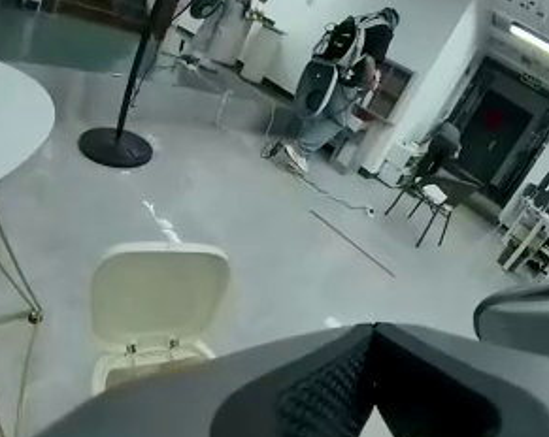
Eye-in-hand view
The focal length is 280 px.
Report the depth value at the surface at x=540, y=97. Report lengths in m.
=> 2.81 m.
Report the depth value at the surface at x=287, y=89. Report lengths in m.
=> 3.41 m.
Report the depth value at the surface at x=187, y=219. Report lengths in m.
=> 1.40 m.
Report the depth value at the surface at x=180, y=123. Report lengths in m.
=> 2.23 m.
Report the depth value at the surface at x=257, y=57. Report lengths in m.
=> 3.24 m.
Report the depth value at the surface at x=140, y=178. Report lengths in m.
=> 1.50 m.
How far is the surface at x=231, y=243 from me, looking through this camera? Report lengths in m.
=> 1.38 m.
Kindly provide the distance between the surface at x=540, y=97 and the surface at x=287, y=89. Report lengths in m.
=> 3.89 m.
